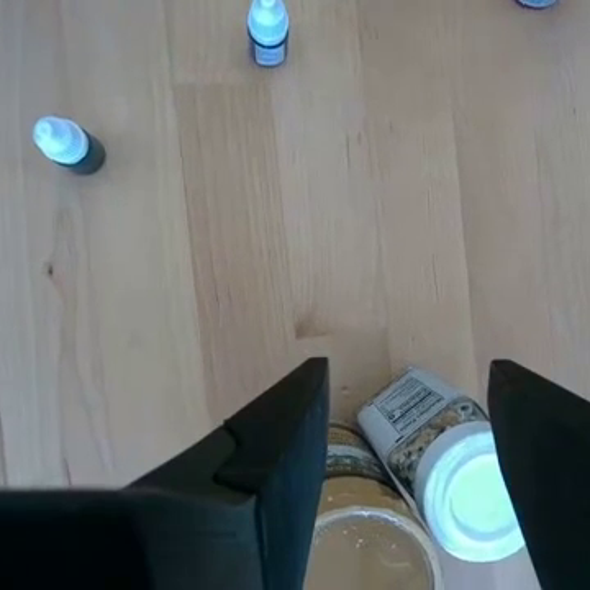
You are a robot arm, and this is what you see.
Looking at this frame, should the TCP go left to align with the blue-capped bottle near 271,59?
Yes
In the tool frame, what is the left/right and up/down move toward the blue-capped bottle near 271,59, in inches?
Aligning the claw with the blue-capped bottle near 271,59 in the gripper's frame takes 2.2 inches to the left and 2.8 inches up.
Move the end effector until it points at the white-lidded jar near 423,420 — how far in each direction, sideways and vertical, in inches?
About 0.5 inches to the right and 2.6 inches down.
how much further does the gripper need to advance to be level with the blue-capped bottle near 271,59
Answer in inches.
7.2 inches.
